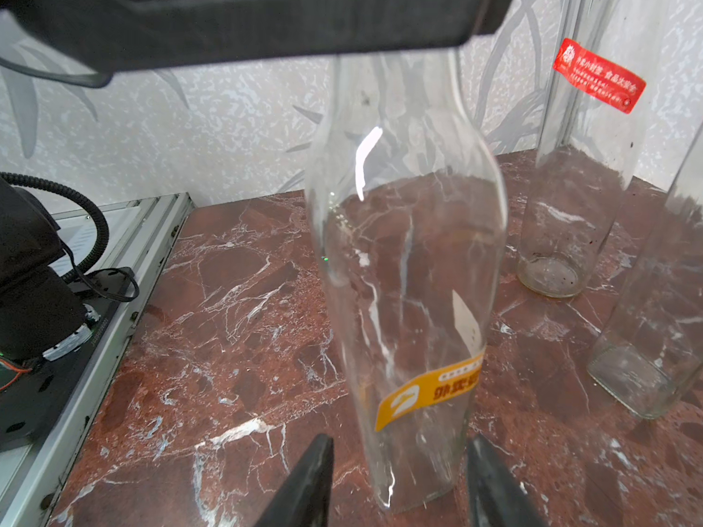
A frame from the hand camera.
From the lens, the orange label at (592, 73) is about 21.7 centimetres away.
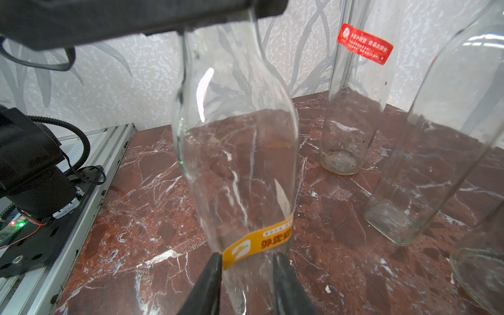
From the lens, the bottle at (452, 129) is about 13.7 centimetres away.
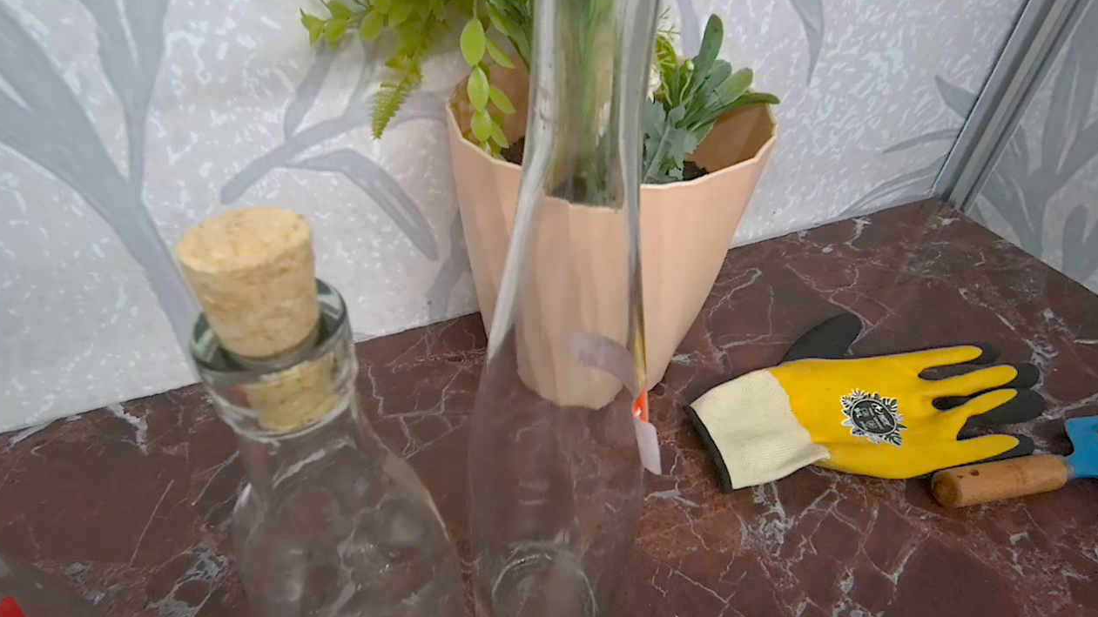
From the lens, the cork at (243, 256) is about 9.8 centimetres away.
